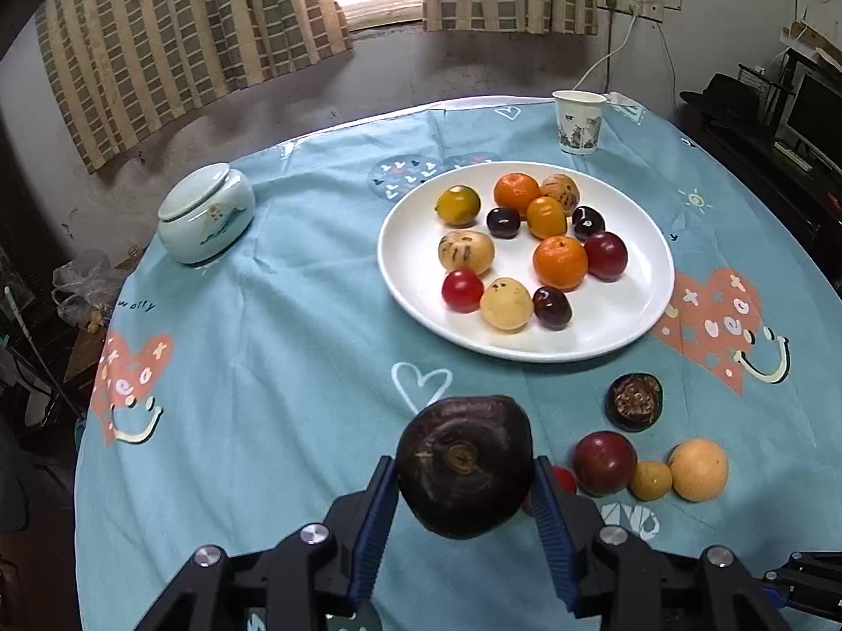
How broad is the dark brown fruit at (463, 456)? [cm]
4 cm

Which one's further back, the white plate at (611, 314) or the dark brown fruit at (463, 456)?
the white plate

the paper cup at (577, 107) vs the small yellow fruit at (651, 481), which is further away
the paper cup

